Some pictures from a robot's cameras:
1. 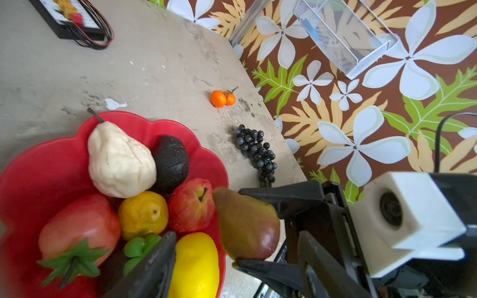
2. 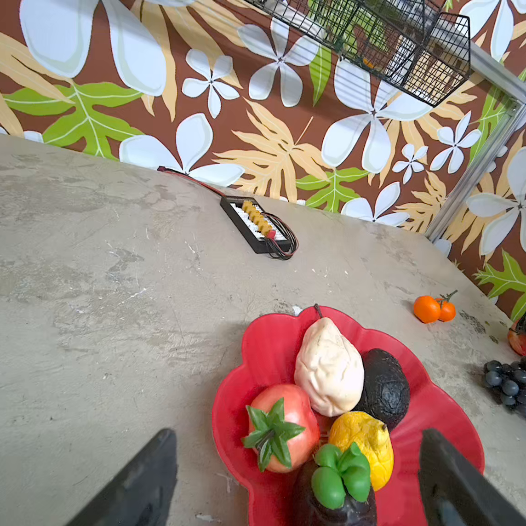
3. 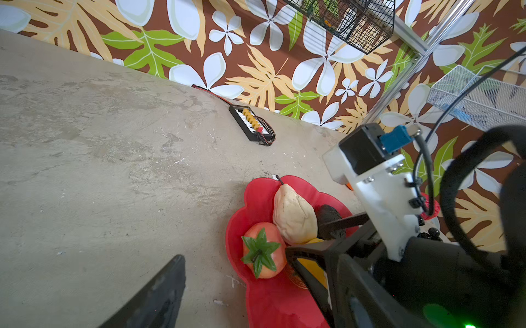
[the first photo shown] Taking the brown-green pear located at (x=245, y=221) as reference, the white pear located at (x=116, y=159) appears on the left side in the photo.
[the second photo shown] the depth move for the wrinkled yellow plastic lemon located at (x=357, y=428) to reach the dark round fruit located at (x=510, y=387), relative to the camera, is farther
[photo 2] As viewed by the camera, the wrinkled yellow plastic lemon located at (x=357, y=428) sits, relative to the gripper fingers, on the right.
